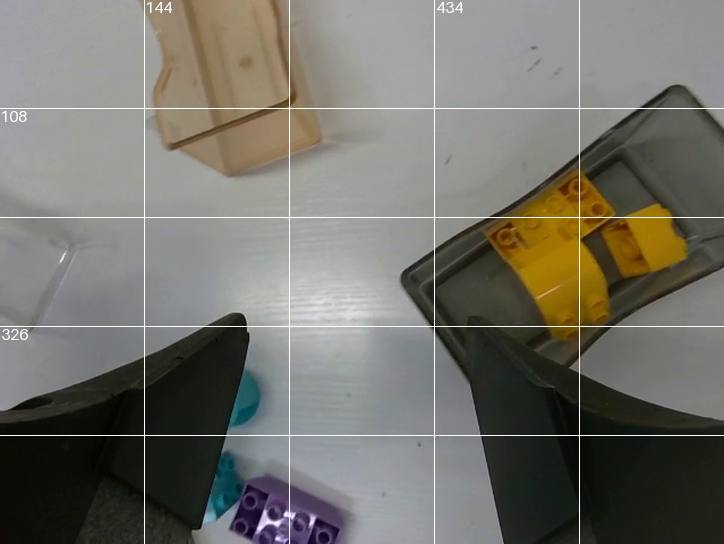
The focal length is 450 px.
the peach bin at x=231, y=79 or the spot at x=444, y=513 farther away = peach bin at x=231, y=79
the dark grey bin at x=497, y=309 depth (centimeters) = 26.6
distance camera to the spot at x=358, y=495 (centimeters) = 27.1
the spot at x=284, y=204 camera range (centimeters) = 29.8
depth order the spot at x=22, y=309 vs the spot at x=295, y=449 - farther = spot at x=22, y=309
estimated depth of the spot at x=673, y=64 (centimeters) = 25.9
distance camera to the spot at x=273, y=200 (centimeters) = 30.0
